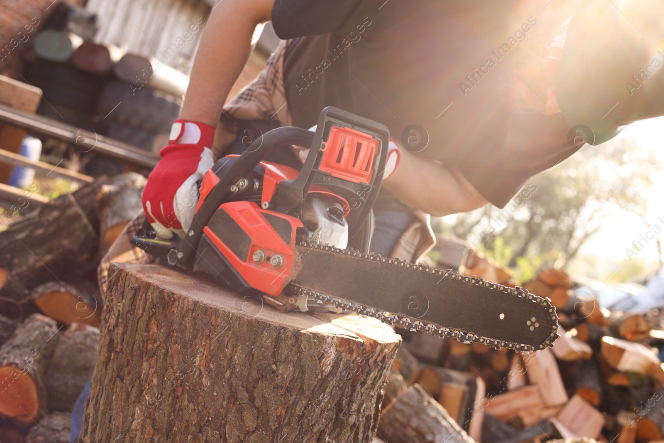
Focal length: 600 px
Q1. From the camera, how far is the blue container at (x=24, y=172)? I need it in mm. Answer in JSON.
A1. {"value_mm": 2525}

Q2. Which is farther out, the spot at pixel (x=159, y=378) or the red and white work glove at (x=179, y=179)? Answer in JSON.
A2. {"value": "red and white work glove at (x=179, y=179)"}

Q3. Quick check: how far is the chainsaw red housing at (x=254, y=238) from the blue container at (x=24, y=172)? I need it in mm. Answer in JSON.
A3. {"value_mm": 2052}

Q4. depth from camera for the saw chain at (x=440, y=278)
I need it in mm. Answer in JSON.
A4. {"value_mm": 794}

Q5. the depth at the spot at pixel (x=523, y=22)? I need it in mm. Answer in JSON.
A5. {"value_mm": 931}

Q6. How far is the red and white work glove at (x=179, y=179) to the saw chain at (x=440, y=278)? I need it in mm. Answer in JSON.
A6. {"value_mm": 459}

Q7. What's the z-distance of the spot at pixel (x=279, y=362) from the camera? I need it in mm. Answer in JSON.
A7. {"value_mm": 813}

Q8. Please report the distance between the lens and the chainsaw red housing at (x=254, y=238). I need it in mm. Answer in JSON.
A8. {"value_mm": 870}

